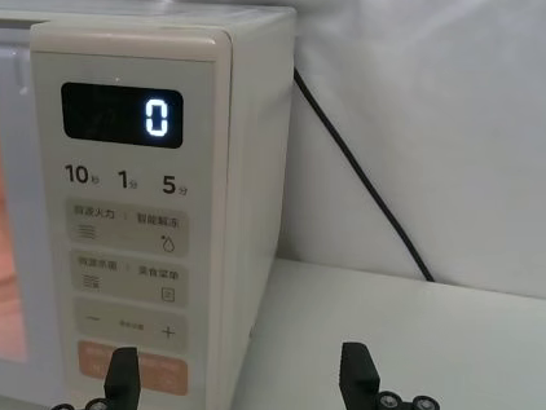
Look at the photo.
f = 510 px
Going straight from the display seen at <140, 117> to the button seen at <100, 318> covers 10 cm.
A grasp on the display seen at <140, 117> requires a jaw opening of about 2 cm.
